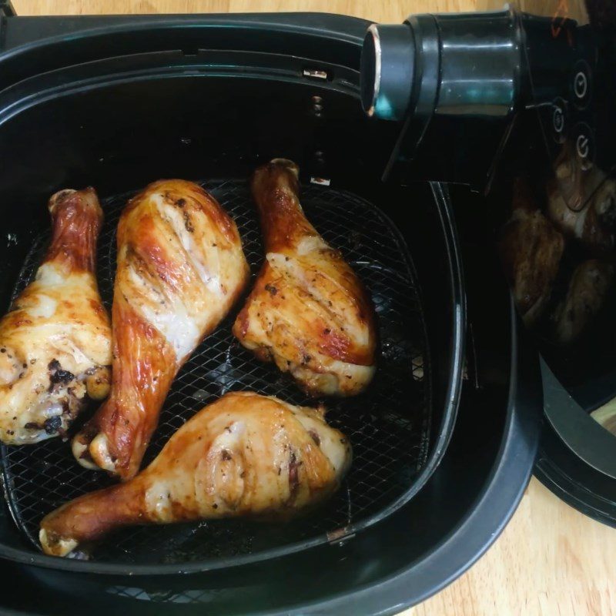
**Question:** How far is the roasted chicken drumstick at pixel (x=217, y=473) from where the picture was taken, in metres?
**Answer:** 0.390 metres.

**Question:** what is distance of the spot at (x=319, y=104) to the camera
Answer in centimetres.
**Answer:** 44.2 centimetres.

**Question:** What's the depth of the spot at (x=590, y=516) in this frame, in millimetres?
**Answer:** 432 millimetres.

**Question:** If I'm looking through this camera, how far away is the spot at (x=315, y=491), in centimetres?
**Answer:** 40.0 centimetres.

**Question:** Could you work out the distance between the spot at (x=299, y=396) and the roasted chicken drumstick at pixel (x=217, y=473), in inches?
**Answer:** 2.7 inches.

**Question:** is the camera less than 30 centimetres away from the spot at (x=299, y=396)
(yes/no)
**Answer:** No.

